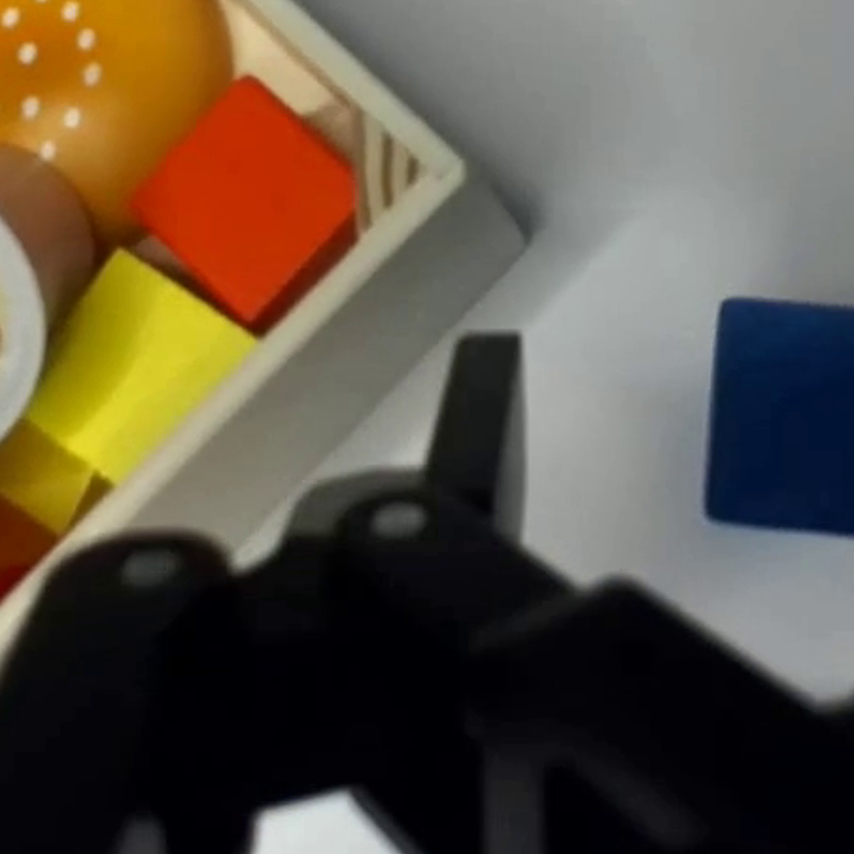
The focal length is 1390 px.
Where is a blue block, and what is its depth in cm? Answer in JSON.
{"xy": [824, 371], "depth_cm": 17.9}
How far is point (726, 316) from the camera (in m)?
0.18
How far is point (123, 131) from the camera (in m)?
0.23
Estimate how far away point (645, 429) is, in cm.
24.2
